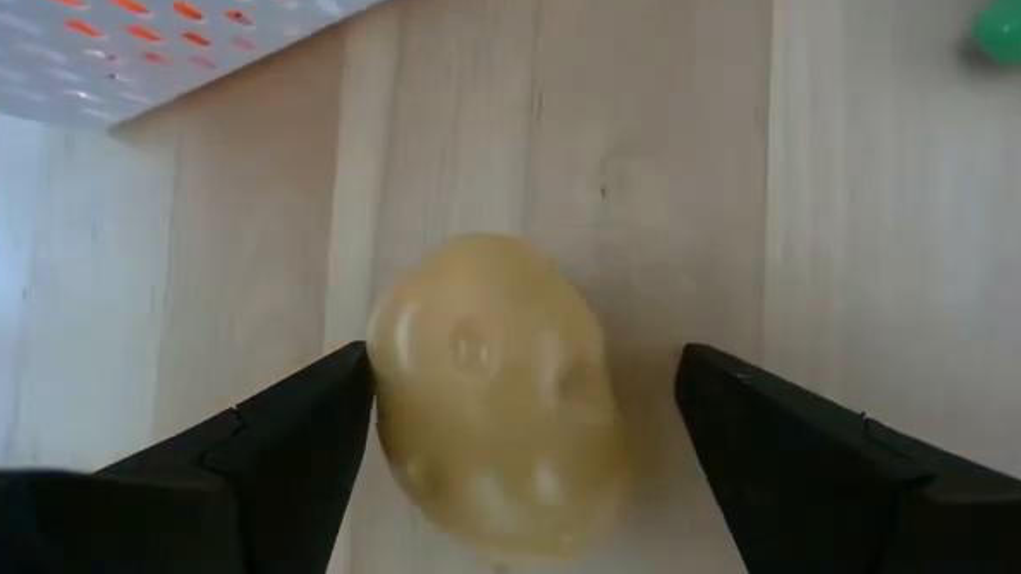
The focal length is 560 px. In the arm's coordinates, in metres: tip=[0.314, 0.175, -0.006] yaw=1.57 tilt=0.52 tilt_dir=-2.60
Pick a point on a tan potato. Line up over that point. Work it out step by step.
Tan potato: pixel (502, 392)
Going straight down, the gripper lands at: (532, 367)
Error right in the picture ≈ 0.000 m
Error up in the picture ≈ -0.002 m
Picture right, in the arm's axes = (cos(yaw), sin(yaw)) = (cos(1.57), sin(1.57)) = (0.001, 1.000)
Picture up, in the arm's axes = (-sin(yaw), cos(yaw)) = (-1.000, 0.001)
Move = error right · picture right + error up · picture up = 0.000 · (0.001, 1.000) + (-0.002) · (-1.000, 0.001) = (0.002, 0.000) m
Goal = tip + move = (0.314, 0.175) + (0.002, 0.000) = (0.316, 0.175) m
Length of the move = √(0.002² + 0.000²) = 0.002 m
Lined up already (within 0.02 m)? 0.002 < 0.02, so yes
